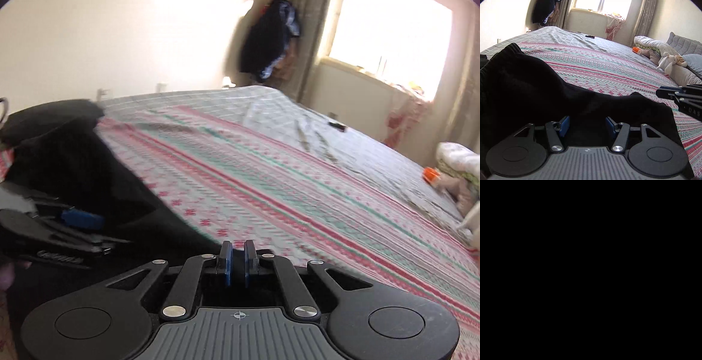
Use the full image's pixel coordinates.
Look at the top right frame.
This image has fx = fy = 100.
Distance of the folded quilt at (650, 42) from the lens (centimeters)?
Roughly 103.1 cm.
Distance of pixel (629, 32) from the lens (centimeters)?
Roughly 207.8 cm.
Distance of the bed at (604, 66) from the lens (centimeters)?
Roughly 43.7 cm.
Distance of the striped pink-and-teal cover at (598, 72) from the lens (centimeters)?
Roughly 36.6 cm.
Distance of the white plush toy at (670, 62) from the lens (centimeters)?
Roughly 68.6 cm.
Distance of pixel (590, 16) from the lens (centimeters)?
Roughly 191.9 cm.
